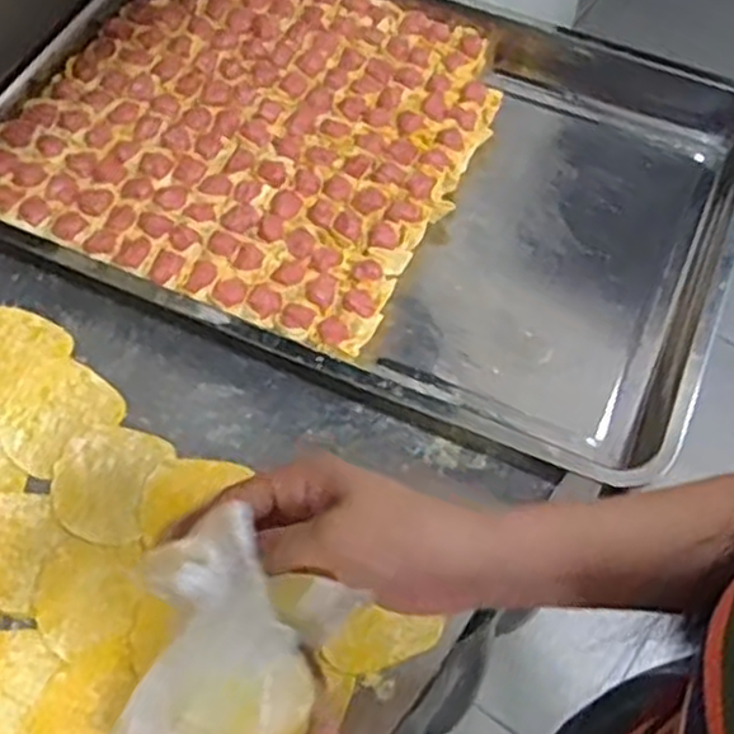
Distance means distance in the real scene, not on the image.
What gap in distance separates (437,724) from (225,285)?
2.610ft

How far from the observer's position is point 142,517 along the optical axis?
0.603 metres

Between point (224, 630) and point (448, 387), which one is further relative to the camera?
point (448, 387)

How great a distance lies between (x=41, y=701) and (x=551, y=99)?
609 millimetres

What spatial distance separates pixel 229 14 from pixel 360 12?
0.381 ft

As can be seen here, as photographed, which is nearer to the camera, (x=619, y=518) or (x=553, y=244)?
(x=619, y=518)

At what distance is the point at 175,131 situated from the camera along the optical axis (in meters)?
0.729

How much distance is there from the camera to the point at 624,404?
647mm

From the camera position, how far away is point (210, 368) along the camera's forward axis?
2.160 ft

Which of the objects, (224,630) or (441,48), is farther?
(441,48)

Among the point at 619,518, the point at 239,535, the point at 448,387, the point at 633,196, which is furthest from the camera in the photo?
the point at 633,196

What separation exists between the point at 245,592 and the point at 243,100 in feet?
1.659

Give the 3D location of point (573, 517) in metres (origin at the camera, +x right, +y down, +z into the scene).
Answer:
(0.093, 0.067, 0.396)

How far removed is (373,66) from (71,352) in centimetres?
34.7

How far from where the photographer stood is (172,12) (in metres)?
0.794

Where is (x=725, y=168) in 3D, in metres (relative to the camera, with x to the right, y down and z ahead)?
(0.302, -0.168, 0.732)

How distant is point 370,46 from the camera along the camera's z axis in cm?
77.4

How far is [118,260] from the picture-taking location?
661mm

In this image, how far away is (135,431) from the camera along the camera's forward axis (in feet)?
2.069

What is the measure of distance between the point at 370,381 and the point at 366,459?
0.062 m

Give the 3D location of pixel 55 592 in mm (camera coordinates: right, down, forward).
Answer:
(-196, 142, 577)

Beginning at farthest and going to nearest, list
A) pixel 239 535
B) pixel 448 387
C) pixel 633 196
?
pixel 633 196, pixel 448 387, pixel 239 535

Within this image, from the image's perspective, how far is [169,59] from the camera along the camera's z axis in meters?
0.765
